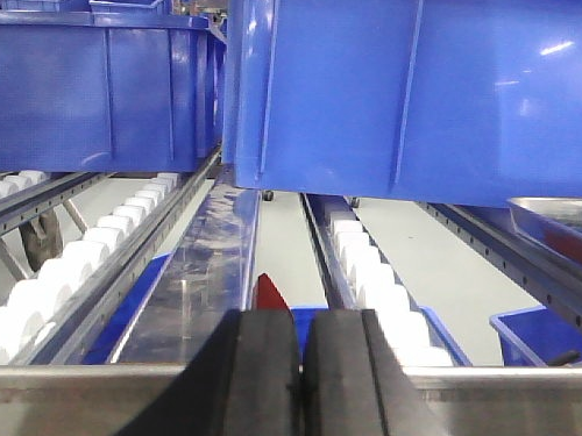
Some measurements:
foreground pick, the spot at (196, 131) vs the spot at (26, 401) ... The spot at (26, 401)
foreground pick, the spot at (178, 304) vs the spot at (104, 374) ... The spot at (104, 374)
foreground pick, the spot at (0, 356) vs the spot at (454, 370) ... The spot at (454, 370)
